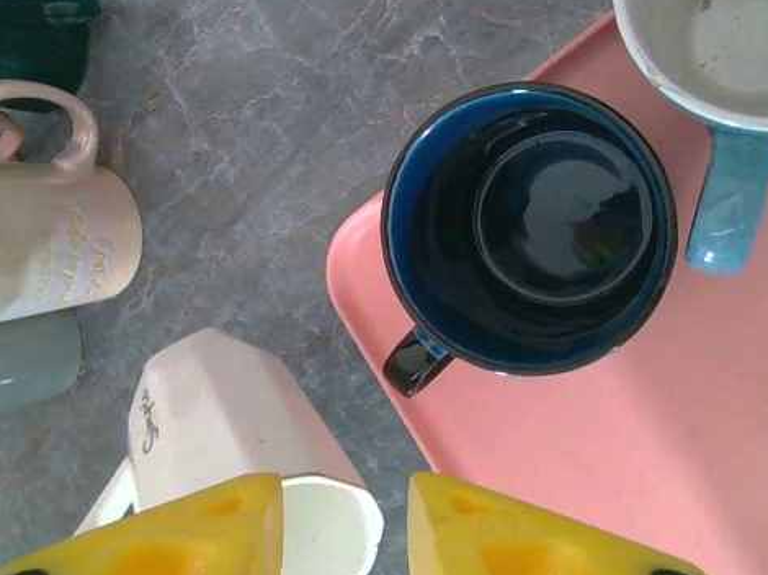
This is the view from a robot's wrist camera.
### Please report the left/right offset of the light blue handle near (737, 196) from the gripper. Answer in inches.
Approximately 4.0 inches to the right.

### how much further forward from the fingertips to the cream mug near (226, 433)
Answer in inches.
Around 4.1 inches to go.

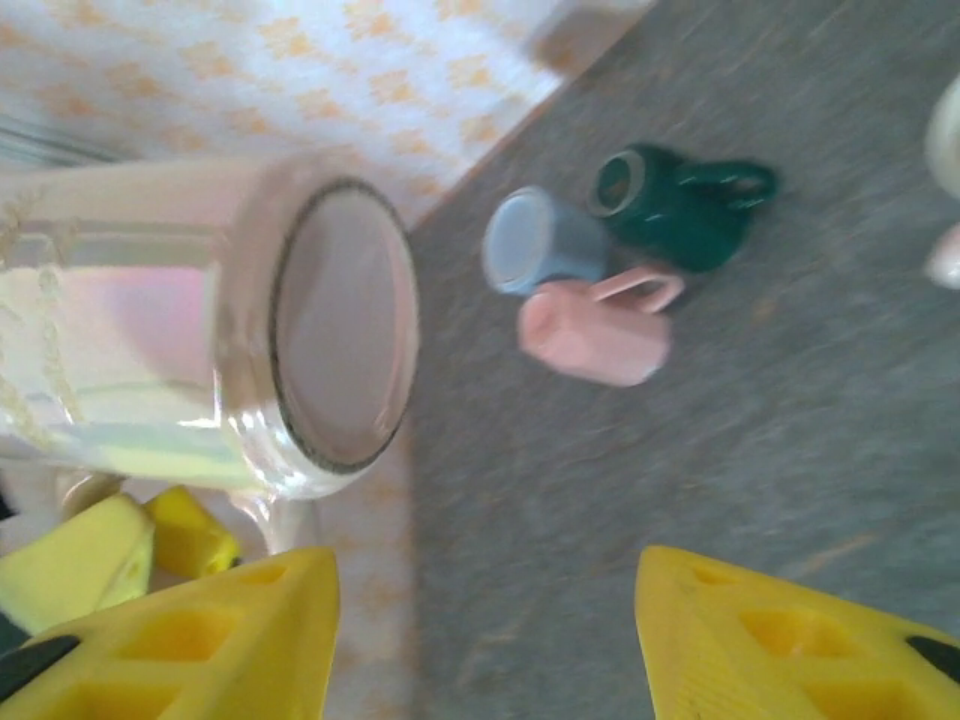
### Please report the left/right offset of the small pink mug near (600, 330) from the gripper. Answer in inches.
Approximately 3.5 inches to the right.

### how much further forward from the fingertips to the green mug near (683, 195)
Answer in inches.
Around 13.9 inches to go.

